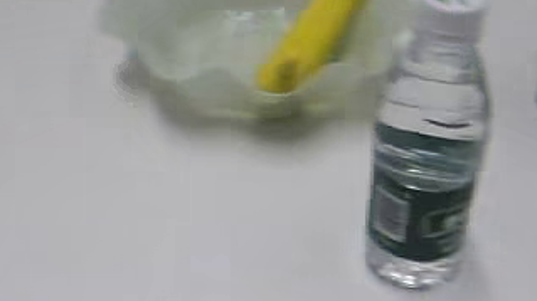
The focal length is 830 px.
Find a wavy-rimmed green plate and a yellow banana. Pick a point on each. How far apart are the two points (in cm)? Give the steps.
Wavy-rimmed green plate: pixel (179, 5), depth: about 63.1 cm
Yellow banana: pixel (320, 15), depth: about 58.2 cm
Gap in the image plane: about 11.1 cm
Depth gap = 63.1 - 58.2 = 4.9 cm
Total distance = sqrt(gap in the image plane^2 + depth gap^2) = sqrt(11.1^2 + 4.9^2) = 12.1 cm
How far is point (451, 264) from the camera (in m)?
0.470
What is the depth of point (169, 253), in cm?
48.2
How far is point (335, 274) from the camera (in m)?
0.479
